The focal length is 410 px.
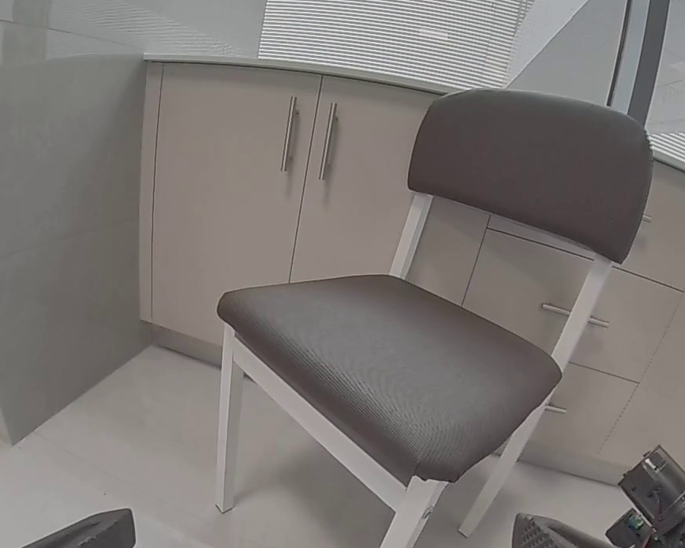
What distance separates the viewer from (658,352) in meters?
0.752

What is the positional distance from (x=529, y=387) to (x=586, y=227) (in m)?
0.244

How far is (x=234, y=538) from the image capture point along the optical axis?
0.620m

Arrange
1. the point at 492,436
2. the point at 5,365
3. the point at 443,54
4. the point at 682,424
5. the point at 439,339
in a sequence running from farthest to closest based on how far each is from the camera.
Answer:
the point at 443,54
the point at 682,424
the point at 5,365
the point at 439,339
the point at 492,436

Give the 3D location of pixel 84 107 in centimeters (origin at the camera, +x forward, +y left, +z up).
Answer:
(68.3, 49.5, 33.6)

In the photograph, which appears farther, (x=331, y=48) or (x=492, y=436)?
(x=331, y=48)

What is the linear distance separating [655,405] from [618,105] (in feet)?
2.756

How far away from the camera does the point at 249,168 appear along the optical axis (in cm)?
85.2

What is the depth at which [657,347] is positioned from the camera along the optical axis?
0.750 m

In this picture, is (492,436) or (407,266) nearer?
(492,436)

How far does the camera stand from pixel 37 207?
0.639m

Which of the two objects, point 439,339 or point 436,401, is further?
point 439,339

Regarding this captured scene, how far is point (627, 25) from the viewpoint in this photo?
1.008 meters

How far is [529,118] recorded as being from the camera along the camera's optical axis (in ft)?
1.905

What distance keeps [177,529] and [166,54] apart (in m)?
0.966

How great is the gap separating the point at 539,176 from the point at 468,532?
679 millimetres

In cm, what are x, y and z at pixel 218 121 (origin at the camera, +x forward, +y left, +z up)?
(82.9, 25.9, 32.9)

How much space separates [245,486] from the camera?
2.427ft

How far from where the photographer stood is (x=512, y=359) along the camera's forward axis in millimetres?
520

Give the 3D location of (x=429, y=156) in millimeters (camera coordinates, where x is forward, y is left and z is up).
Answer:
(702, -152, 206)

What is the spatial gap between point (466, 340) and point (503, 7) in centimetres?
108.4

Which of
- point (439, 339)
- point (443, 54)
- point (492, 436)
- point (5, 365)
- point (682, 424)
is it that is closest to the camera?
point (492, 436)

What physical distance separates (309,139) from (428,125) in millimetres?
241
